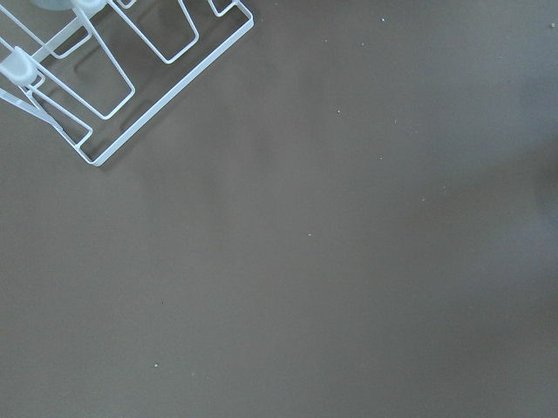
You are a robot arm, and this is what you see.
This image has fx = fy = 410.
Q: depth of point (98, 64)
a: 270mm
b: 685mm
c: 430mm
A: c
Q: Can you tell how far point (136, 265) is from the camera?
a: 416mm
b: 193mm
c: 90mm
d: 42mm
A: a
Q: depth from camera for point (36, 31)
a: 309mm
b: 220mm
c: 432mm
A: c
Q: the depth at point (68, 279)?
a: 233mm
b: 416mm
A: b
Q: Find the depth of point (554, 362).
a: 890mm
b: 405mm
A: b
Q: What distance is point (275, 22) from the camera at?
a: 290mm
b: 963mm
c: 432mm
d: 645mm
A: c
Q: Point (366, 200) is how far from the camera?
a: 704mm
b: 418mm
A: b
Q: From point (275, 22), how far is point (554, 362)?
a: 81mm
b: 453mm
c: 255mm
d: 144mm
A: b
